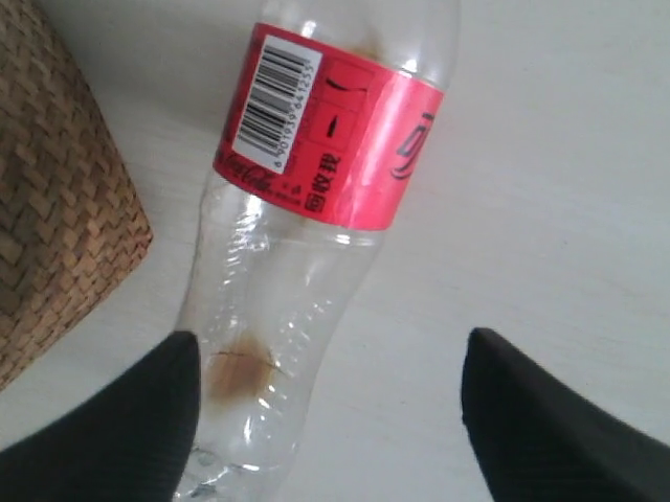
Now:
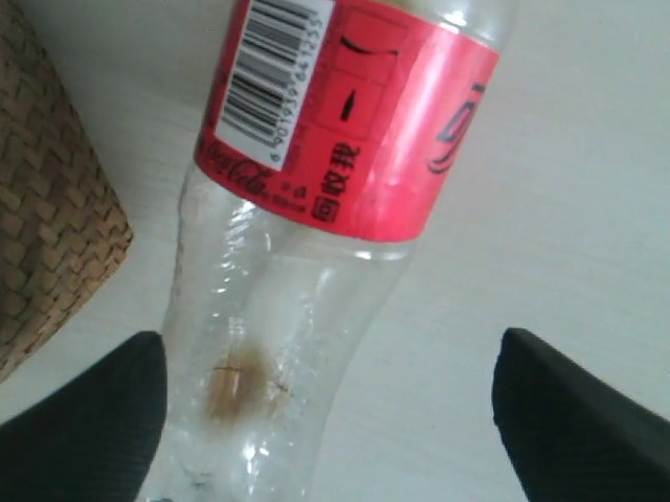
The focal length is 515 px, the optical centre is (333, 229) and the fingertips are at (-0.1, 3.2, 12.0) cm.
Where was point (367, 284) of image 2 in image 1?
[346, 266]
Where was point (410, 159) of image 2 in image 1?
[378, 167]
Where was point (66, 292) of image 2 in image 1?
[101, 277]
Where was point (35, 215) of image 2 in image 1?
[85, 212]
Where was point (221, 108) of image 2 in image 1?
[237, 128]
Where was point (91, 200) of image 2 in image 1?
[124, 203]
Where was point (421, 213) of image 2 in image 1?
[387, 209]
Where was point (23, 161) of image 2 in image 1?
[78, 169]
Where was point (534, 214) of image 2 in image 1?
[479, 218]
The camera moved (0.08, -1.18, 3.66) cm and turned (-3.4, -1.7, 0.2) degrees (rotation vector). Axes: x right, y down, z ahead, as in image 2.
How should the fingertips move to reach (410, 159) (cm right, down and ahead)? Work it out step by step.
In image 1: (378, 167)
Lens distortion: small
With the camera's turn undone = (378, 167) rotated by (3.4, 1.7, -0.2) degrees = (394, 135)
Parallax in y = 135 - 159 = -24 px
Pixels from centre = 135 - 229 = -94 px
Depth = (focal length × move down - pixels from centre × move ahead) / parallax = (515 × (-1.18) - (-94) × 3.66) / (-24) = (-607.7 - (-344.04)) / (-24) = -263.66 / (-24) = 11.0 cm
Right of the camera = (x - centre x) × depth / focal length = (410 - 333) × 11.0 / 515 = 1.6 cm
Down from the camera = (y - centre y) × depth / focal length = (159 - 229) × 11.0 / 515 = -1.5 cm
Offset = (right, down, depth) - fingertips = (1.6, -1.5, 11.0) - (-0.1, 3.2, 12.0) = (1.7, -4.7, -1.0) cm
Between the fingers? no
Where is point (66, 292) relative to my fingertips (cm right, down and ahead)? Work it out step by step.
In image 1: (101, 277)
Lens distortion: small
With the camera's turn undone = (101, 277) rotated by (3.4, 1.7, -0.2) degrees = (120, 247)
Parallax in x = 120 - 66 = 54 px
Pixels from centre = 120 - 333 = -213 px
Depth = (focal length × move right - pixels from centre × move ahead) / parallax = (515 × 0.08 - (-213) × 3.66) / 54 = (41.2 - (-779.58)) / 54 = 820.78 / 54 = 15.2 cm
Right of the camera = (x - centre x) × depth / focal length = (66 - 333) × 15.2 / 515 = -7.9 cm
Down from the camera = (y - centre y) × depth / focal length = (292 - 229) × 15.2 / 515 = 1.9 cm
Offset = (right, down, depth) - fingertips = (-7.9, 1.9, 15.2) - (-0.1, 3.2, 12.0) = (-7.8, -1.3, 3.2) cm
Between the fingers? no
